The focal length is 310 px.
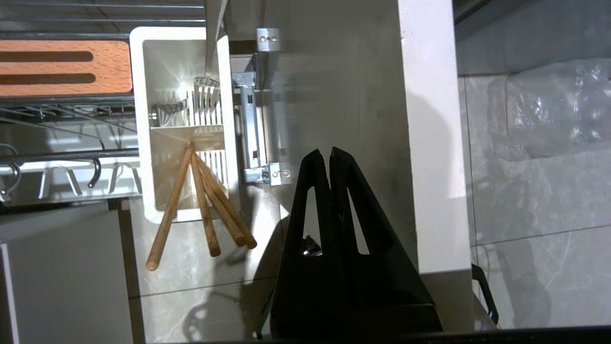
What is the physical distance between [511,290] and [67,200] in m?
1.275

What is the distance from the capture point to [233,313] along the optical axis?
0.845 metres

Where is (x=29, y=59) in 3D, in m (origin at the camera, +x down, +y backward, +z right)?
(-0.098, -0.256, -0.228)

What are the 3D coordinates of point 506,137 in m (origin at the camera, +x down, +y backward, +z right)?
(-0.128, -0.987, 0.645)

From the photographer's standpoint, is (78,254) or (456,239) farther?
(78,254)

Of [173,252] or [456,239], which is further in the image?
[173,252]

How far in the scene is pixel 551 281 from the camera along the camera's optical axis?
1.062m

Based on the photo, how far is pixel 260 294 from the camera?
85.8 centimetres

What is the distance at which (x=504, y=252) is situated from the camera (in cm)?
101.1

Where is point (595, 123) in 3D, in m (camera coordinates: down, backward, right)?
(-0.154, -0.861, 0.813)

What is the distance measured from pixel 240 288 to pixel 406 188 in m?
0.834

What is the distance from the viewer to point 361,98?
0.418ft

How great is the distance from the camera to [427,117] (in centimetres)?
9.9

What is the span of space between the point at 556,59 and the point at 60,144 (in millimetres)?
1231

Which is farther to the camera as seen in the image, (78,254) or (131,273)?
(131,273)

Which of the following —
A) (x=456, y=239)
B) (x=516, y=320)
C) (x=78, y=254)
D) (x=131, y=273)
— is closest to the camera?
(x=456, y=239)

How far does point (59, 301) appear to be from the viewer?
479mm

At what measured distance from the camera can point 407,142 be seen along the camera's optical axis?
0.100m

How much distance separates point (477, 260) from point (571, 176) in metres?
0.444

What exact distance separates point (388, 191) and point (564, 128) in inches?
42.69

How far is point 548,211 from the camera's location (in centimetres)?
103.2

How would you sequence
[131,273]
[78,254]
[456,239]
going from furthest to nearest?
[131,273] → [78,254] → [456,239]

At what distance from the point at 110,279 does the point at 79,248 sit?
0.437 ft
